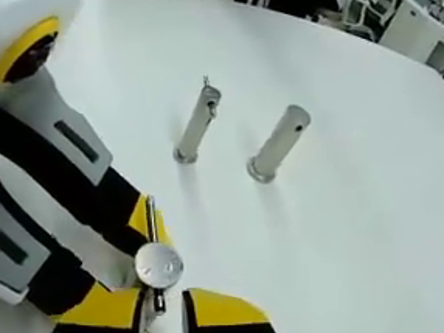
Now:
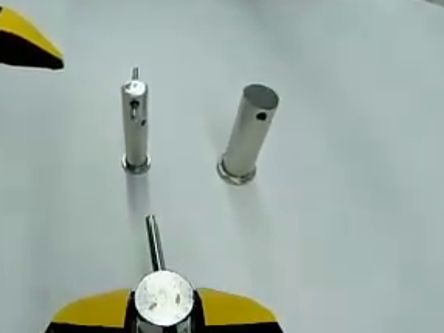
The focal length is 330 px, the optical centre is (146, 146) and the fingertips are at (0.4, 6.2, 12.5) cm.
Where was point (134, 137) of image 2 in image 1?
[196, 132]
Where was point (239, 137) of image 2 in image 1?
[273, 143]
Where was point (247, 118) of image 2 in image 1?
[286, 128]
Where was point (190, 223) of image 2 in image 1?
[229, 208]
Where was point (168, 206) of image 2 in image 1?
[212, 193]
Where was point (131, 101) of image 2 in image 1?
[208, 102]
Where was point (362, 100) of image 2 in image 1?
[350, 133]
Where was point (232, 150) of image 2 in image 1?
[263, 153]
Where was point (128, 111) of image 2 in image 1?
[203, 109]
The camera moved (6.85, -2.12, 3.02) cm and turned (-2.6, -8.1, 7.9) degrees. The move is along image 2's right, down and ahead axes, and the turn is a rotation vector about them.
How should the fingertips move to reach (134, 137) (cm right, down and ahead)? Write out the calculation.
Match in image 1: (196, 132)
Lens distortion: small
With the camera's turn undone = (196, 132) rotated by (2.6, 8.1, -7.9) degrees = (242, 106)
Shift in x = 242 - 134 = 108 px
Pixels from centre = 242 - 146 = 96 px
Depth = (focal length × move right - pixels from centre × move ahead) / shift = (330 × 6.85 - 96 × 3.02) / 108 = (2260.5 - 289.92) / 108 = 1970.58 / 108 = 18.2 cm
Right of the camera = (x - centre x) × depth / focal length = (134 - 146) × 18.2 / 330 = -0.7 cm
Down from the camera = (y - centre y) × depth / focal length = (137 - 146) × 18.2 / 330 = -0.5 cm
Offset = (right, down, depth) - fingertips = (-0.7, -0.5, 18.2) - (0.4, 6.2, 12.5) = (-1.1, -6.7, 5.7) cm
Between the fingers? no
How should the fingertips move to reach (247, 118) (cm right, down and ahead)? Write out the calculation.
Match in image 1: (286, 128)
Lens distortion: too large to triangulate
Depth ≈ 16.4 cm
Right of the camera ≈ 5.2 cm
Down from the camera ≈ -1.4 cm
Offset = (right, down, depth) - fingertips = (5.2, -1.4, 16.4) - (0.4, 6.2, 12.5) = (4.8, -7.6, 3.9) cm
Between the fingers? no
